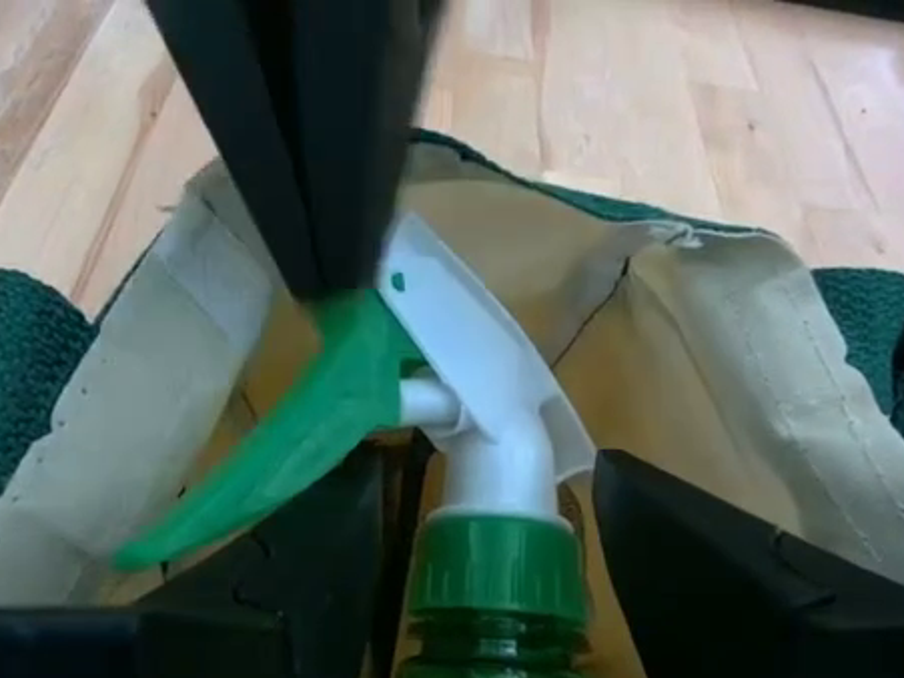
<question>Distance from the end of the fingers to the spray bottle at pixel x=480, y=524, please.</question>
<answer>0.008 metres</answer>
